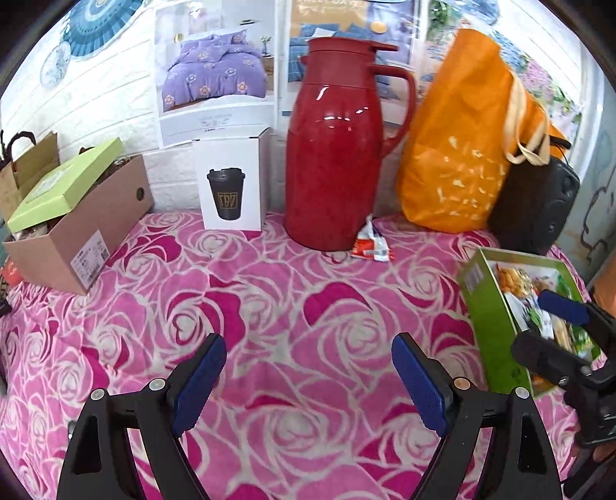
**the depth at the spot at pixel x=148, y=177? I need it in cm. Leave out the unit.**
37.3

**Say which is nearer to the lens: the spot at pixel x=163, y=311 or the spot at pixel x=477, y=202.**
spot at pixel x=163, y=311

**The spot at pixel x=324, y=339 is how far from the camera? I need it in cm. Leave out the unit.**
23.6

**Is the spot at pixel x=235, y=279 less than 20 cm away from where the picture was taken?**
Nope

**Report the depth value at the spot at pixel x=270, y=69. I need it in cm. Leave out the unit.**
25.1

**depth from camera for the spot at pixel x=491, y=221
I need it in cm. Leave out the unit.**
39.1

